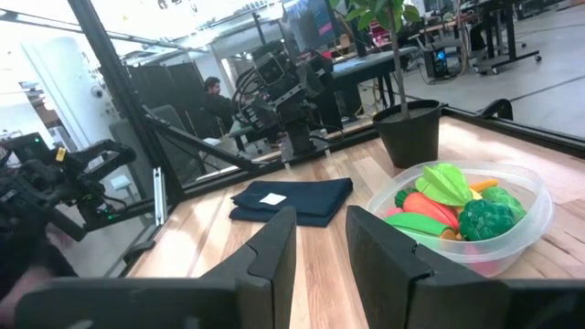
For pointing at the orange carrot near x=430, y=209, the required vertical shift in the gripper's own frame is down.
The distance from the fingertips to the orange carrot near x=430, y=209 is 28 cm.
